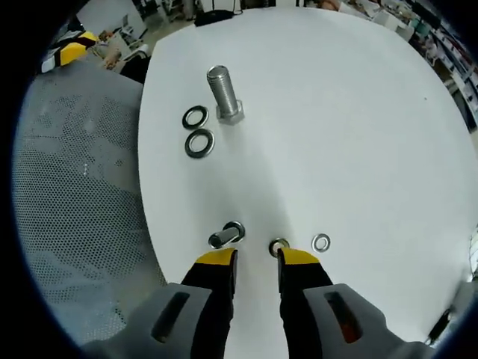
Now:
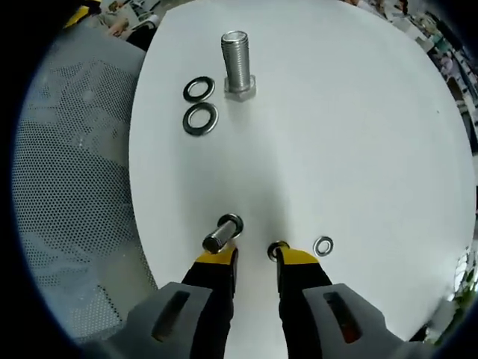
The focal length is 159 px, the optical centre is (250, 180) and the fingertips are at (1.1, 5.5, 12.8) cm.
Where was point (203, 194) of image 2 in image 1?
[208, 207]
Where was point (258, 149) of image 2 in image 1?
[252, 164]
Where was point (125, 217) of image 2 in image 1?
[140, 241]
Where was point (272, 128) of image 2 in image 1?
[262, 144]
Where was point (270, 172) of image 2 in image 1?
[266, 182]
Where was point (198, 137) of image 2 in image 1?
[199, 160]
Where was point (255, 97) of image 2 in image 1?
[244, 119]
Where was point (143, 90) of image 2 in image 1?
[146, 121]
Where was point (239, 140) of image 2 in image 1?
[235, 158]
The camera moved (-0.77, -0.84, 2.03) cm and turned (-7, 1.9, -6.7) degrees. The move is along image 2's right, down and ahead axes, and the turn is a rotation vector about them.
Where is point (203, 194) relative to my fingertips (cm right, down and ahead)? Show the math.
Match in image 1: (208, 207)
Lens distortion: too large to triangulate
Depth by eye ≈ 13.3 cm
Right of the camera = (x − centre x) × depth / focal length = (203 − 250) × 13.3 / 159 = -3.9 cm
Down from the camera = (y − centre y) × depth / focal length = (194 − 180) × 13.3 / 159 = 1.2 cm
Offset = (right, down, depth) − fingertips = (-3.9, 1.2, 13.3) − (1.1, 5.5, 12.8) = (-5.0, -4.3, 0.5) cm
Between the fingers? no
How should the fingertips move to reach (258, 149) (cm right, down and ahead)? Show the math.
Match in image 1: (252, 164)
Lens distortion: small
Without the rotation = (252, 164) rotated by (7, -1.9, 6.7) degrees = (250, 144)
Parallax in x = 250 − 258 = -8 px, too small to triangulate
Depth by eye ≈ 13.6 cm
Right of the camera = (x − centre x) × depth / focal length = (258 − 250) × 13.6 / 159 = 0.7 cm
Down from the camera = (y − centre y) × depth / focal length = (149 − 180) × 13.6 / 159 = -2.7 cm
Offset = (right, down, depth) − fingertips = (0.7, -2.7, 13.6) − (1.1, 5.5, 12.8) = (-0.4, -8.2, 0.8) cm
Between the fingers? no
